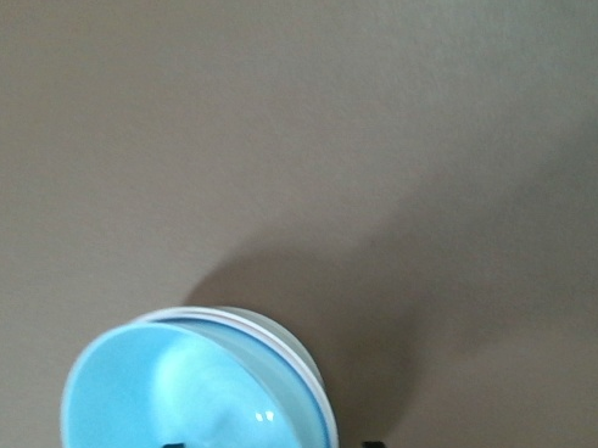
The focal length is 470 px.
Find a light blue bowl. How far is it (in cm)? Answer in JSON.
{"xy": [195, 381], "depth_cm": 22.5}
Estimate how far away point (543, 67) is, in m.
0.189
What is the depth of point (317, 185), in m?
0.215
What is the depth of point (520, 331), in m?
0.213
